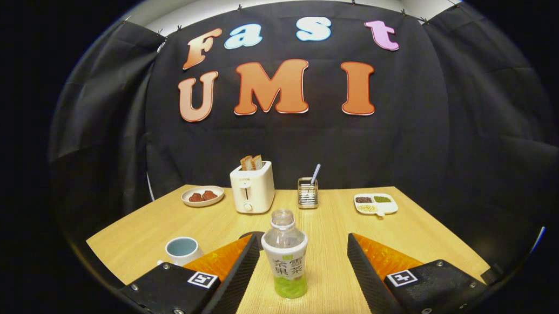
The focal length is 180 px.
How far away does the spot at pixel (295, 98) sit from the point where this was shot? 73.0 cm
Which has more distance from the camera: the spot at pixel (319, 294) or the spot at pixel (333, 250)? the spot at pixel (333, 250)
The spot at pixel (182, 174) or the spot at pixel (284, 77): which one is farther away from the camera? the spot at pixel (182, 174)
